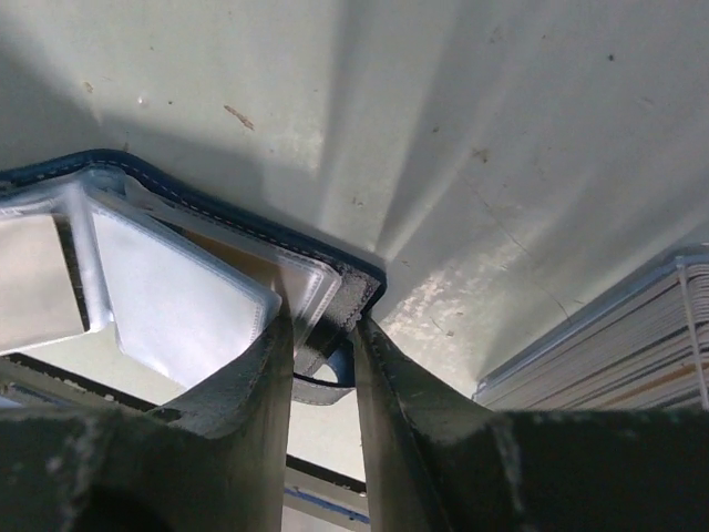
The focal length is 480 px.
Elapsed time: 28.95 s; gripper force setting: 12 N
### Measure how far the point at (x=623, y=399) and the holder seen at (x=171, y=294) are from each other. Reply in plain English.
The point at (x=623, y=399) and the holder seen at (x=171, y=294) are 10.8cm apart.

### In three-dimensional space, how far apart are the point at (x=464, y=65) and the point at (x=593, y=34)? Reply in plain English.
The estimated distance from the point at (x=593, y=34) to the point at (x=464, y=65) is 1.8cm.

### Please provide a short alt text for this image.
A dark two-fingered gripper is positioned at the edge of an open blue-edged holder on a pale, worn surface.

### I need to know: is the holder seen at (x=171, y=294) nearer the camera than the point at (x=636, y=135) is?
no

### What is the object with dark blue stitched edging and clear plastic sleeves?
A wallet or card holder

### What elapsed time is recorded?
The recorded elapsed time is 28.95 s.

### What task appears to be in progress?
Grasping an item with the gripper

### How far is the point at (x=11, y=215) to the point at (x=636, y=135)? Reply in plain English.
The straight-line distance between the point at (x=11, y=215) and the point at (x=636, y=135) is 13.3cm.

